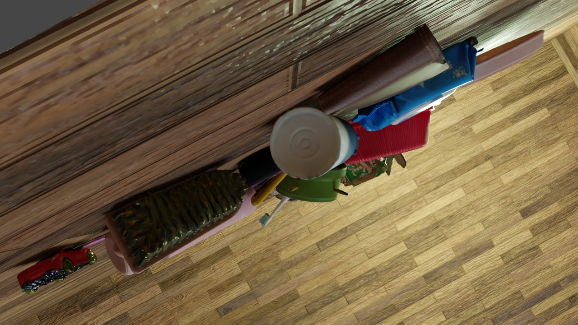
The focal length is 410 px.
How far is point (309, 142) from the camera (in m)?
0.425
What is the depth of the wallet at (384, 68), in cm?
36.9
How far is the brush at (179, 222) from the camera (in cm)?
42.6
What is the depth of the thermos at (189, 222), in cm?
53.3
